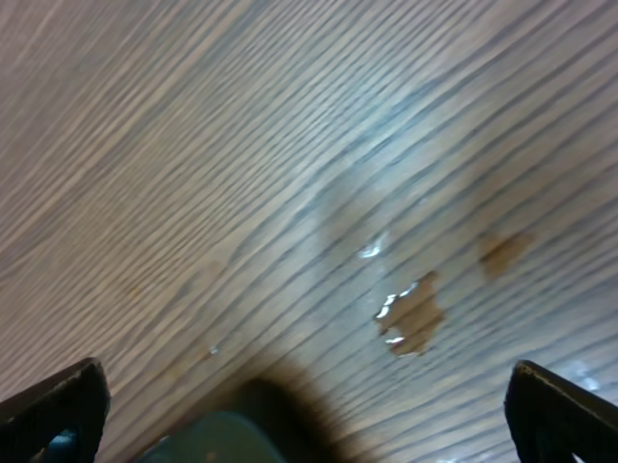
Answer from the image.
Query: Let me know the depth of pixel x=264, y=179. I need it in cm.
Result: The depth is 21.8 centimetres.
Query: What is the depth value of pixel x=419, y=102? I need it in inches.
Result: Around 7.5 inches.
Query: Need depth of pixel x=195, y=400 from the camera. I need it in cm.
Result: Depth: 25.6 centimetres.
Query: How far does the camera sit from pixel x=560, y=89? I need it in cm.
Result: Close to 17.5 centimetres.
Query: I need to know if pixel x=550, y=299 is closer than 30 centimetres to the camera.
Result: Yes
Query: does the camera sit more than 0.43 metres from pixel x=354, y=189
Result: No
